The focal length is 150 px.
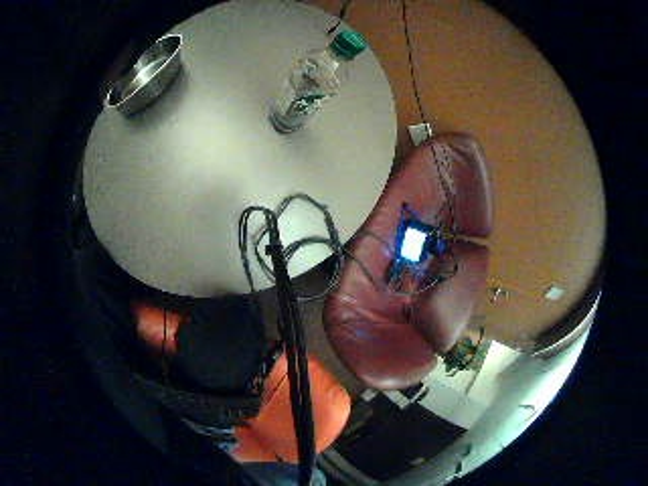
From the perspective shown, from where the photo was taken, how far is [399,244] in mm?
405

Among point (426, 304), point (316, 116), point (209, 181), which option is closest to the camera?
point (209, 181)

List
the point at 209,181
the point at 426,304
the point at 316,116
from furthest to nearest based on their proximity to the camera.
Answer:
the point at 426,304, the point at 316,116, the point at 209,181

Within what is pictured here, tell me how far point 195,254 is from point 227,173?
0.15m

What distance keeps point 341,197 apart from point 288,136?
0.532 ft

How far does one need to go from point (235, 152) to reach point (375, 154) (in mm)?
312

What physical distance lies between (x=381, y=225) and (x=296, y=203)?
0.769ft

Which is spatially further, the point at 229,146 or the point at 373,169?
the point at 373,169

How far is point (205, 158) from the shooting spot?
192 mm

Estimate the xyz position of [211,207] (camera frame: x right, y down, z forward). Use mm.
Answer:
(-192, -44, 209)

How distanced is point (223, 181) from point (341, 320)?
0.39 m

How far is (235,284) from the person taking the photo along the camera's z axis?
0.780 ft

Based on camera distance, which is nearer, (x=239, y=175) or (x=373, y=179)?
(x=239, y=175)

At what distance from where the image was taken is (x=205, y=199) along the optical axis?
0.20 meters

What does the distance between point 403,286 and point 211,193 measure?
52.2 centimetres

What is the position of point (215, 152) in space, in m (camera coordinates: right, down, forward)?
(-0.191, -0.137, 0.199)

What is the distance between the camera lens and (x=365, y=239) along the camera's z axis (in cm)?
39.0

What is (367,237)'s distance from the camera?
39.1 cm

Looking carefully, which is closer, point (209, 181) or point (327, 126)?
point (209, 181)

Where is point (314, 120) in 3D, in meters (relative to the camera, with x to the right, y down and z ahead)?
(-0.030, -0.241, 0.275)

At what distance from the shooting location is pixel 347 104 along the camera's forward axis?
30.4cm

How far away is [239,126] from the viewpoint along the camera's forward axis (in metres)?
0.21

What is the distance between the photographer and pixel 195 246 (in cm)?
20.1
